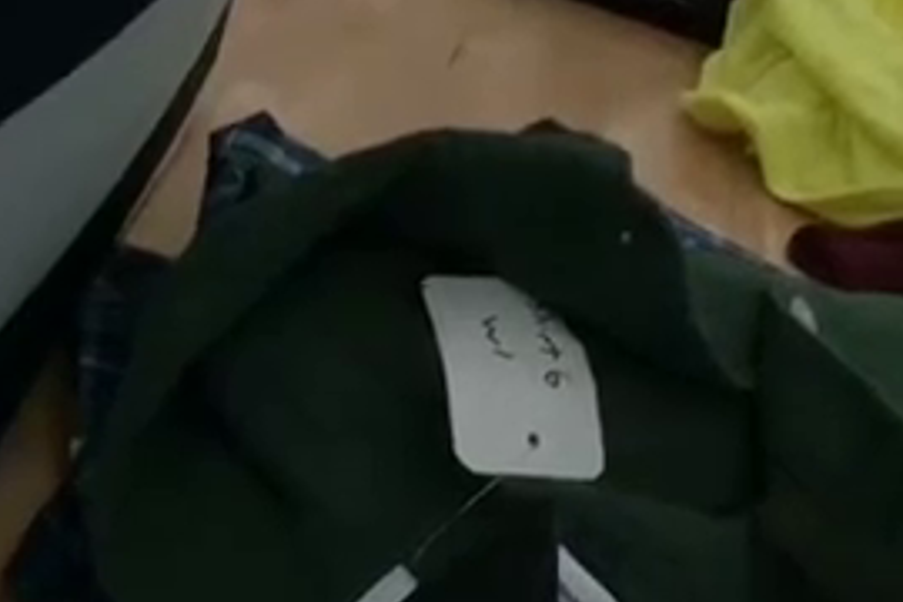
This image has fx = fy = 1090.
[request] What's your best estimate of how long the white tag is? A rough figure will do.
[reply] 4 cm
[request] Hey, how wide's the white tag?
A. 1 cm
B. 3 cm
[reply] B.
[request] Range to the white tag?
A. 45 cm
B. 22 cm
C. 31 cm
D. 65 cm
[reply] B.
